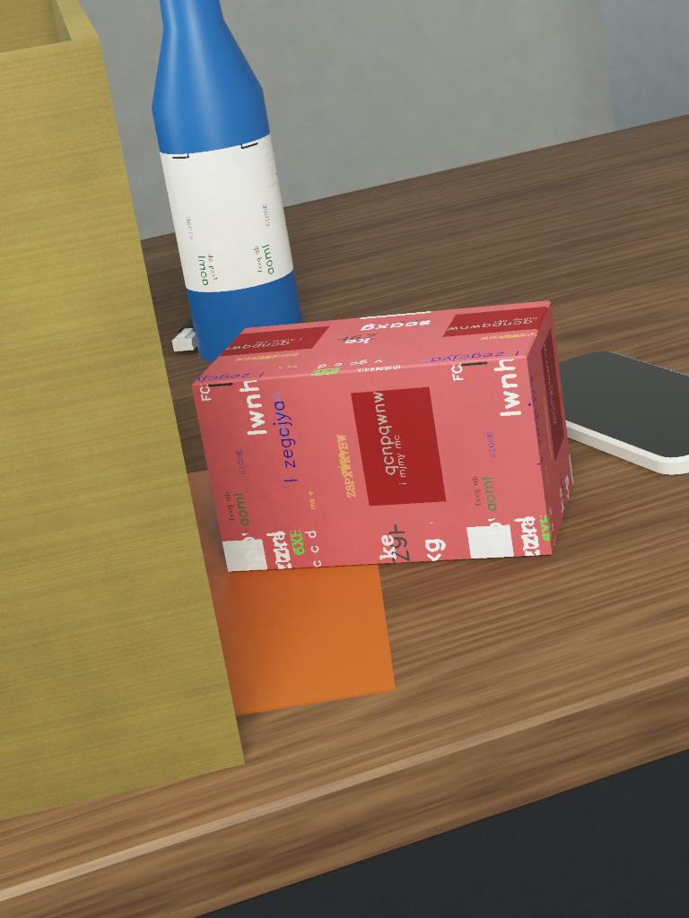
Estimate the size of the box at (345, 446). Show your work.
Real size ≈ 14.2 cm
Edge pixels: (206, 459), (566, 426)
Size in the image = √((566 − 206)² + (459 − 426)²) = 362 px
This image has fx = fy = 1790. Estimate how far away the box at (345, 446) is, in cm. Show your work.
Depth = focal length × real size / size in the image = 1790 × 14.2 / 362 = 70.2 cm
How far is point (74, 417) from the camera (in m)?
0.502
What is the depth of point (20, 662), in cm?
52.2
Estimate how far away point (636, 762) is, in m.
0.560
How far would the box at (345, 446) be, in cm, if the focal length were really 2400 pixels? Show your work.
Depth = focal length × real size / size in the image = 2400 × 14.2 / 362 = 94.1 cm
